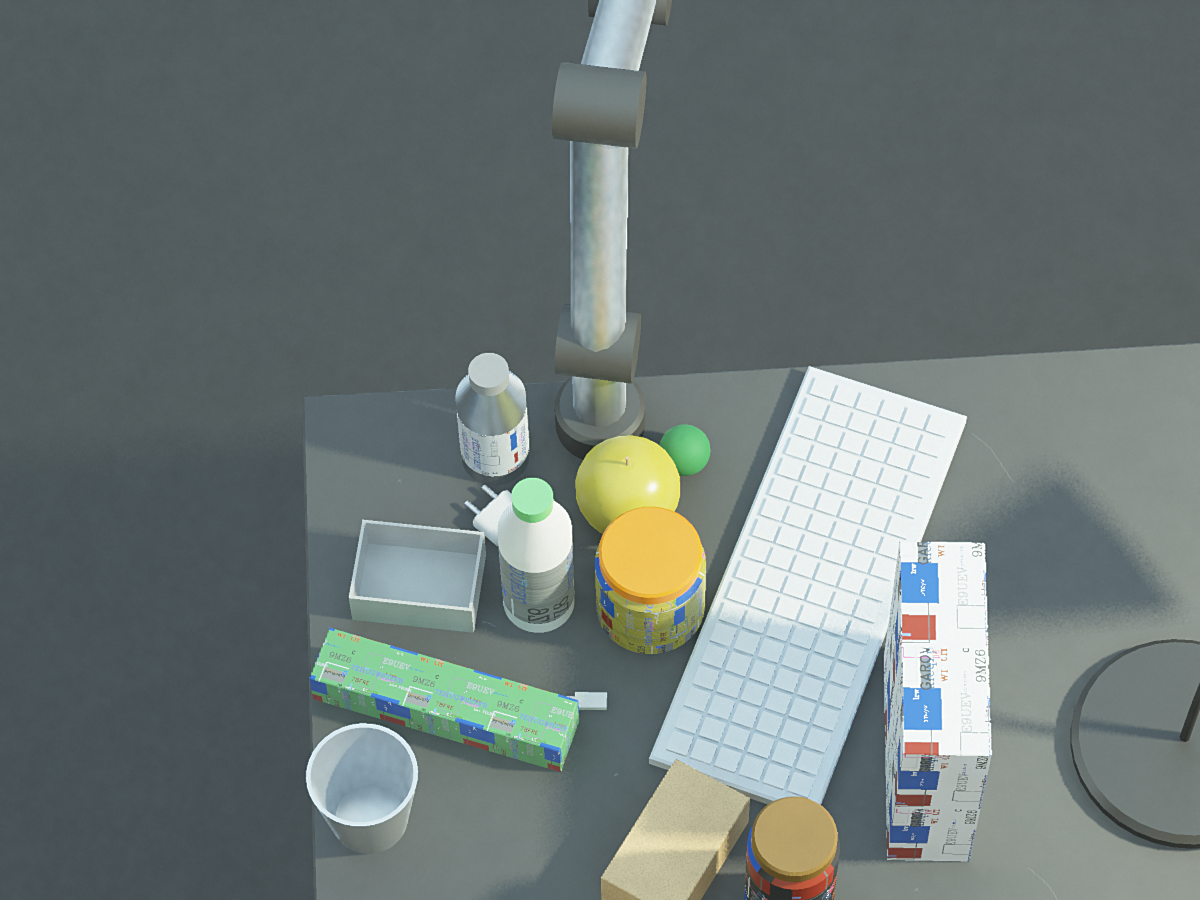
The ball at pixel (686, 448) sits 2.7 m from the camera.
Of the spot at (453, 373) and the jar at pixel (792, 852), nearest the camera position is the jar at pixel (792, 852).
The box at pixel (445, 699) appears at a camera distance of 2.6 m.
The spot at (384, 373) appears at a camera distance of 3.6 m.
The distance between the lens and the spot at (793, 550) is 2.7 m.
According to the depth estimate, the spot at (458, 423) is 2.7 m from the camera.
